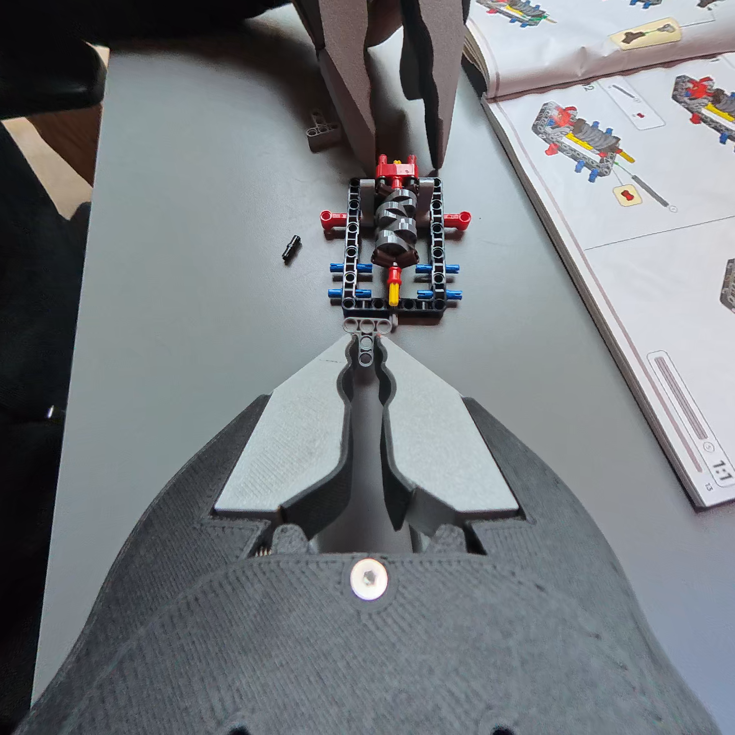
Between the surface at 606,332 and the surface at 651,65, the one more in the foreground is the surface at 606,332.
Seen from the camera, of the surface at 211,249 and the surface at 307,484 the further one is the surface at 211,249.
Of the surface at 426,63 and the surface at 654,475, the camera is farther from the surface at 426,63.
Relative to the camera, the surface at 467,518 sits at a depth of 6.3 centimeters.
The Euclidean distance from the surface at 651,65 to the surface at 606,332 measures 21.4 centimeters.
